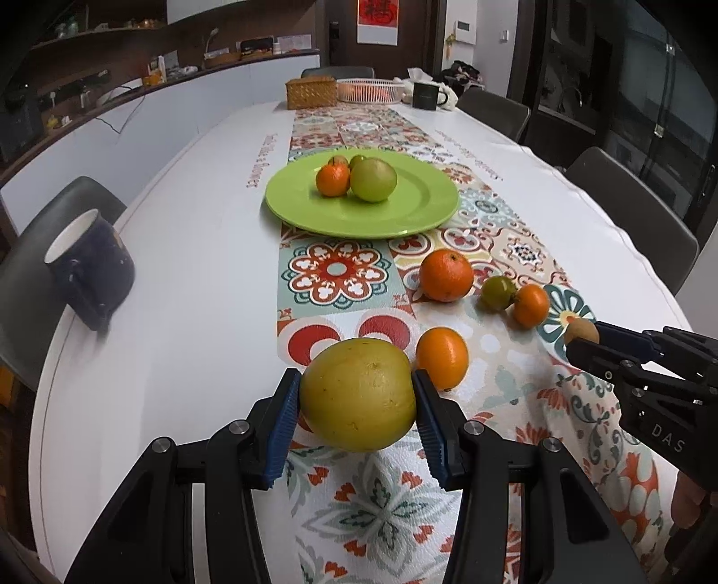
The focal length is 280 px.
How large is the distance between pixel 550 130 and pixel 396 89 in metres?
1.676

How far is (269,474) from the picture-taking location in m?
0.061

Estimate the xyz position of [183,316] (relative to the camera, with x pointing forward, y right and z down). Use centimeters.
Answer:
(19.8, -14.3, 0.9)

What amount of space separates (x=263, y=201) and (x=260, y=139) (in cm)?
30.2

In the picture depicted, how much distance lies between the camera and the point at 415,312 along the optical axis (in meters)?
0.203

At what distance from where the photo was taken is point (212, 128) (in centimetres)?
64.0

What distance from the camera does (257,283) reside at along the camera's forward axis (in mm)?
220

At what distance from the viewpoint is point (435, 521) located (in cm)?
11.2

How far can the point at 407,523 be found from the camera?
0.113 meters

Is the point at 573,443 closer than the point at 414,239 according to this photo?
Yes

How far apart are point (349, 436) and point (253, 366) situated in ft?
0.345

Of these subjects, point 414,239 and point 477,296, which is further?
point 414,239

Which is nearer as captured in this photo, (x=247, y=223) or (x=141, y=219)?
(x=247, y=223)

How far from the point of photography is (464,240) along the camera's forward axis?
0.261 meters

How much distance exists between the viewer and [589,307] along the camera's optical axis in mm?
209

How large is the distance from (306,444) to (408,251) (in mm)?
182

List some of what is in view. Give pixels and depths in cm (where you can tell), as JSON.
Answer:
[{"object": "dark blue mug", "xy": [90, 265]}, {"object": "green plate", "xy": [413, 216], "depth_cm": 26.4}, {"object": "black mug", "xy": [426, 95], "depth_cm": 69.0}, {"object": "green fruit", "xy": [374, 180], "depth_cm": 26.0}, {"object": "large yellow-green fruit", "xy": [359, 393], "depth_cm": 9.3}, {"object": "wicker box", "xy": [311, 92], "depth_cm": 66.6}]

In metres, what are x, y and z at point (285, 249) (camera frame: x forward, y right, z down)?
(0.247, -0.065, -0.052)
